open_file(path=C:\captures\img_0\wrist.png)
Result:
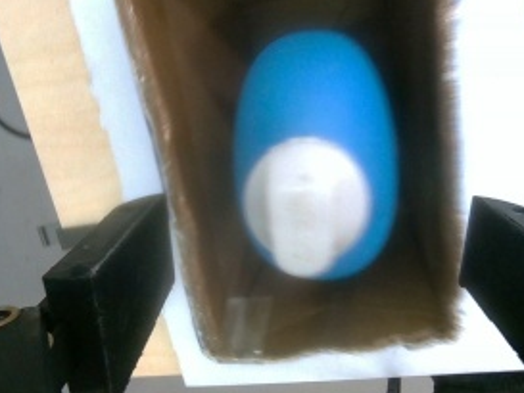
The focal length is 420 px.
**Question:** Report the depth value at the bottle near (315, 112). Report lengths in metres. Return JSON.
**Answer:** {"answer_m": 0.137}

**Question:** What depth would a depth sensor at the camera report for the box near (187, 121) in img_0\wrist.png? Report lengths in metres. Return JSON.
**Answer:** {"answer_m": 0.164}

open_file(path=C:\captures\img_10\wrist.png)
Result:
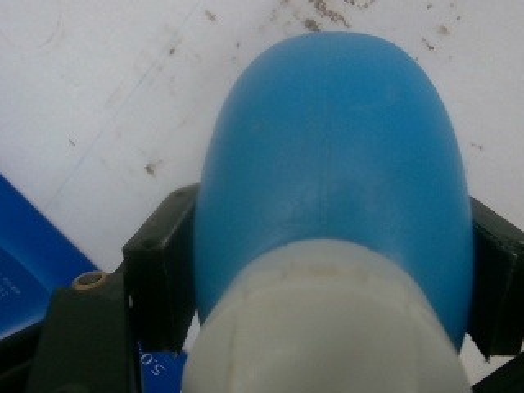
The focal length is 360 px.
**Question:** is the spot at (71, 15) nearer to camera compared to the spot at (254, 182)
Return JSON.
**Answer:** {"answer": false}

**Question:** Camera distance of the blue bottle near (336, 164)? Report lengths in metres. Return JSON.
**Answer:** {"answer_m": 0.070}

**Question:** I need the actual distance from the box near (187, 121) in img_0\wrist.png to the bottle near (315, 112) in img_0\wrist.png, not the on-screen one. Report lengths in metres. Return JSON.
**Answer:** {"answer_m": 0.054}

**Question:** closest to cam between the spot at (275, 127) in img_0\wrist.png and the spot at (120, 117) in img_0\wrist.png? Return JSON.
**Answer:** {"answer": "spot at (275, 127) in img_0\\wrist.png"}

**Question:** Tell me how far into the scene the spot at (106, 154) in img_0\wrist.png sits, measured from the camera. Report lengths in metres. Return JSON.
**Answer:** {"answer_m": 0.353}

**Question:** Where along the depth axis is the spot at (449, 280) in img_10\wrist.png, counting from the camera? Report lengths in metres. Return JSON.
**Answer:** {"answer_m": 0.072}

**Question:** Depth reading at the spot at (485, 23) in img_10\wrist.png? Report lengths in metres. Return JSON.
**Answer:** {"answer_m": 0.185}

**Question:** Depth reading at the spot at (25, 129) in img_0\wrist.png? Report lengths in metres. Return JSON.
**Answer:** {"answer_m": 1.091}

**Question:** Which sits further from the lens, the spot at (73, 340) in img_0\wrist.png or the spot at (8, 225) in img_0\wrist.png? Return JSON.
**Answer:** {"answer": "spot at (8, 225) in img_0\\wrist.png"}

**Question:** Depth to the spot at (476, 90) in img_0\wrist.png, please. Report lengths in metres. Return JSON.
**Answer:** {"answer_m": 0.264}

